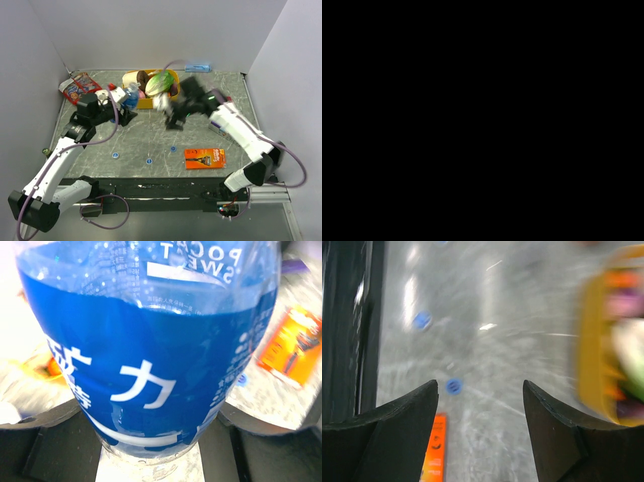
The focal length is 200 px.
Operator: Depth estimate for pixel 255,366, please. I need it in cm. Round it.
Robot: 44 cm.
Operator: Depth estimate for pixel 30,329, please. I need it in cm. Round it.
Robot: 33 cm.
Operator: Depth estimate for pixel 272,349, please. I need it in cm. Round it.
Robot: 43 cm.
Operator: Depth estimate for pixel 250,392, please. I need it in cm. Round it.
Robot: 42 cm.
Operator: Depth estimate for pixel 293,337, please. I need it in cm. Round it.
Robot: 45 cm.
